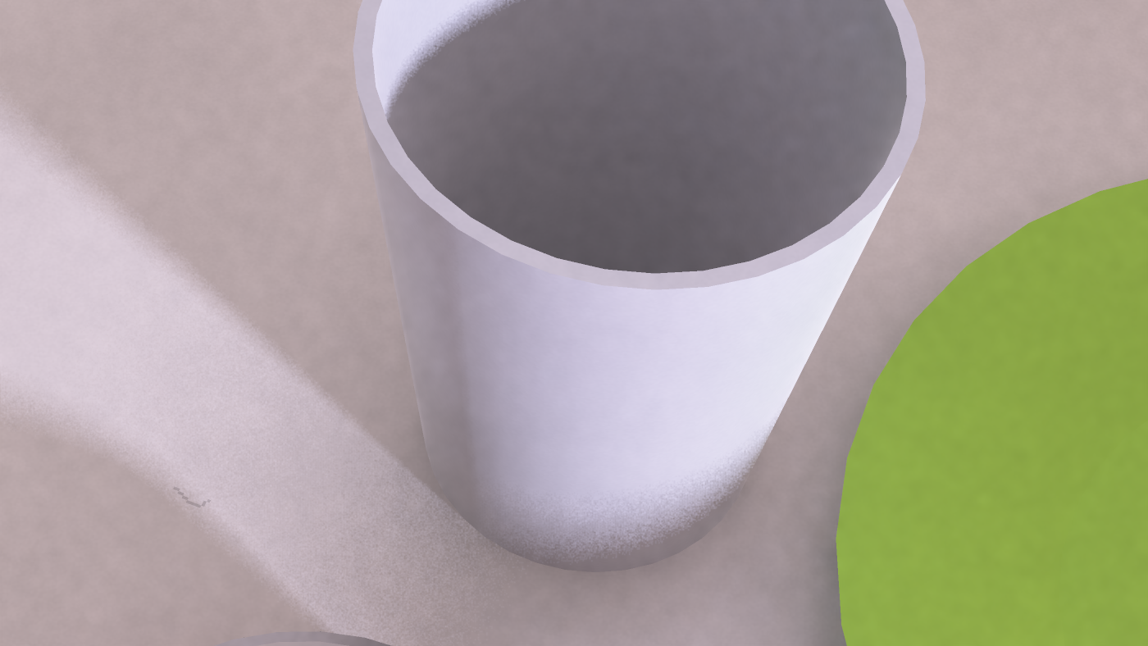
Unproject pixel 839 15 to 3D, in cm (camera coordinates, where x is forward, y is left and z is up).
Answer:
(43.6, -4.4, 5.1)

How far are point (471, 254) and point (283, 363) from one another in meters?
0.120

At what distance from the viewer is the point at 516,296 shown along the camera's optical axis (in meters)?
0.397

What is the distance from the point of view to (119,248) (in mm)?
517

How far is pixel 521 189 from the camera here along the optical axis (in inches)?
19.18

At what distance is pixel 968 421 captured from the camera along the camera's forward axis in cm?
49.3

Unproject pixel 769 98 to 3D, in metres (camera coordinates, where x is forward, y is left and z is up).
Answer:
(0.460, -0.035, 0.040)

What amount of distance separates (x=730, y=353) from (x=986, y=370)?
0.105 m

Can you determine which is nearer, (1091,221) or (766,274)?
(766,274)

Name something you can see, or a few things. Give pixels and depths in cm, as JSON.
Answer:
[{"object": "cup", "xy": [626, 178], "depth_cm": 49.0}]

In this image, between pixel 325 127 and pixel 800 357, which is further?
pixel 325 127

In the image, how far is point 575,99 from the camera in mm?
475

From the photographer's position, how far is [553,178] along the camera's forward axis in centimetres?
48.8

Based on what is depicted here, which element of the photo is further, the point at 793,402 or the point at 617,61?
the point at 793,402

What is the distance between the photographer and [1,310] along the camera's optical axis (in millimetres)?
507

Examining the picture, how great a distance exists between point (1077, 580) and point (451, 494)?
11.8cm

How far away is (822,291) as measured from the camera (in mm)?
411

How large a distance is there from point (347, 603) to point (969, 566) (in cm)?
11.4
